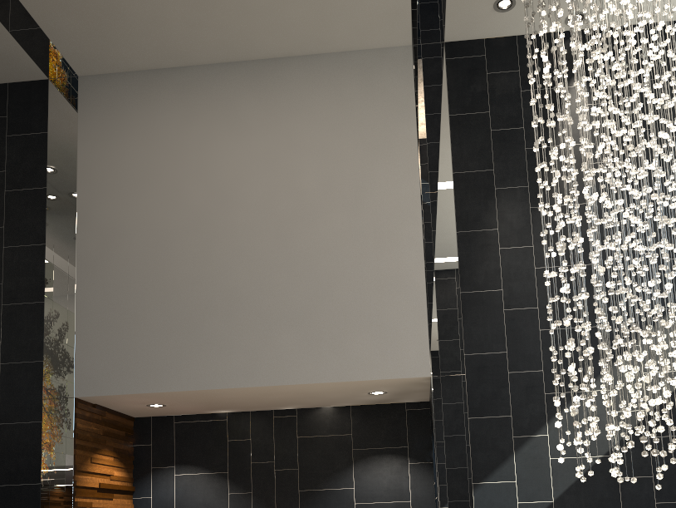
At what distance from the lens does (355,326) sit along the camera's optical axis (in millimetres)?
6362

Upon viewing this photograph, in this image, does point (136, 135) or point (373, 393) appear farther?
point (136, 135)

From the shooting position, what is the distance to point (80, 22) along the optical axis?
6885 mm

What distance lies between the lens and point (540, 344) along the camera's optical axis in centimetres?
611

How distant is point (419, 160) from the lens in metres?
6.84

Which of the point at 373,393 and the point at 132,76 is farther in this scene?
the point at 132,76

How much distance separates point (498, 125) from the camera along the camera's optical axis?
687 centimetres

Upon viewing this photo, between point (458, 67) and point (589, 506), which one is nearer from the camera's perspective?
point (589, 506)

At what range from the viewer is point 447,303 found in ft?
20.8

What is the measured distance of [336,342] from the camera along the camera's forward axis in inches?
249

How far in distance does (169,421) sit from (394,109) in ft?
12.7

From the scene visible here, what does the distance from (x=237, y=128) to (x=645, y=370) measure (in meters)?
4.29

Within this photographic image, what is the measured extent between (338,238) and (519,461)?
8.38 ft

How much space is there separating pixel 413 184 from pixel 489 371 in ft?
6.02

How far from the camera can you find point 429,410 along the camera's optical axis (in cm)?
728

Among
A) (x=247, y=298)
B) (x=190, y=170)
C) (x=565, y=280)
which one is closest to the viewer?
(x=565, y=280)

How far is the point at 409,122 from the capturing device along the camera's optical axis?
699cm

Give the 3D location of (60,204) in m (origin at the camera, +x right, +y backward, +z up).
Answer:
(-2.60, -7.12, 0.43)

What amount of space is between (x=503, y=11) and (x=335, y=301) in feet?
9.57

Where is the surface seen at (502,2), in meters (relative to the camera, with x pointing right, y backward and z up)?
(1.44, -6.85, 2.12)

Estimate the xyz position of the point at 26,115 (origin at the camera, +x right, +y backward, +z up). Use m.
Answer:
(-2.99, -7.48, 1.27)

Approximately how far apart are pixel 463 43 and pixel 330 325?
291 centimetres

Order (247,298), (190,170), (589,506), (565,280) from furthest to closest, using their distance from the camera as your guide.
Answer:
(190,170) > (247,298) > (589,506) > (565,280)
